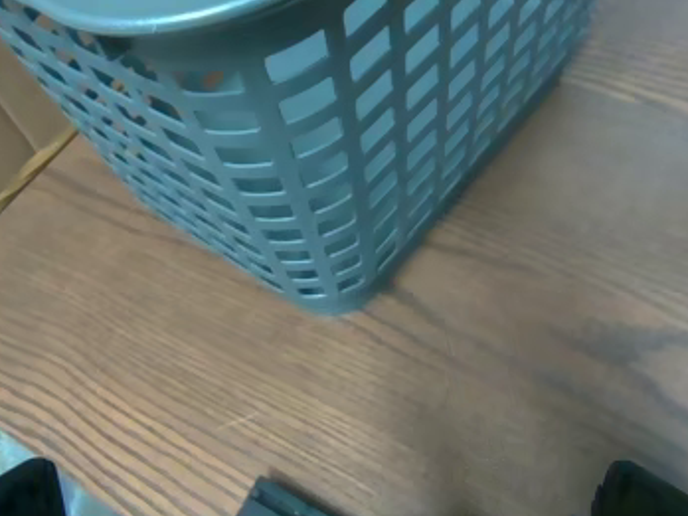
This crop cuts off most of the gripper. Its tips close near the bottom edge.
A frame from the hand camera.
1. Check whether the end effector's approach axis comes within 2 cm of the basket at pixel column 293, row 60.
Nope
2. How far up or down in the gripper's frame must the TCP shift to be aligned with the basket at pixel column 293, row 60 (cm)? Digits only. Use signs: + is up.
3.8
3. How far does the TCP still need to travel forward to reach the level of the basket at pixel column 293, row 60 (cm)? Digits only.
17.1
